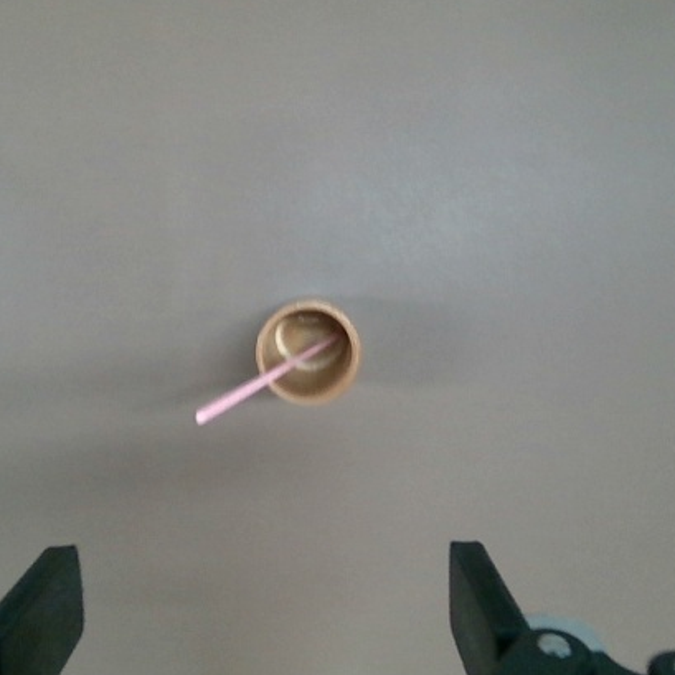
**Does the hand's line of travel pass the stick @ (264, 382) at a distance of 2cm or less? Return a boolean.**
False

**Tell me how much farther the gripper must advance to line up with the stick @ (264, 382).**
Approx. 33.6cm.

